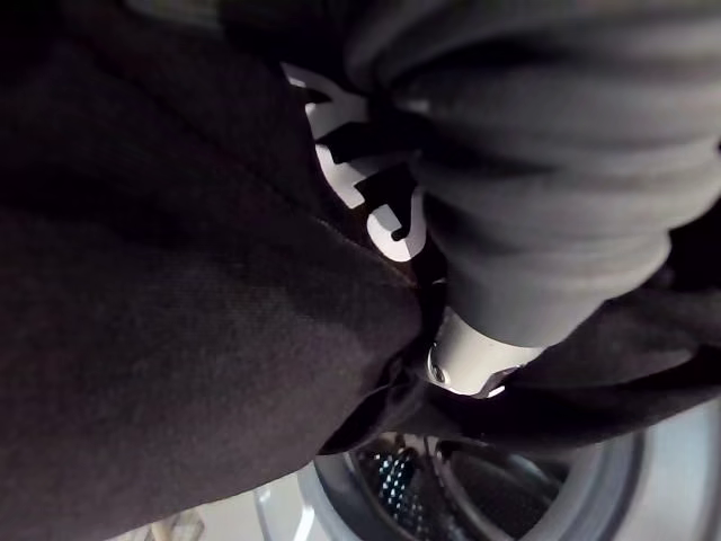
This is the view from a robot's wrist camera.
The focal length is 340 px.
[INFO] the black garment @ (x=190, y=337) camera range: 5.0 cm
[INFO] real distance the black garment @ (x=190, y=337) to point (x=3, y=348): 1.9 cm
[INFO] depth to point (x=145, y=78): 4.6 cm
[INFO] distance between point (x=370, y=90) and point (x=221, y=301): 5.1 cm
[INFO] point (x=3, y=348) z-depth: 3.5 cm
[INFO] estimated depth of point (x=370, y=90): 7.0 cm
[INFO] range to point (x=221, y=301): 5.3 cm
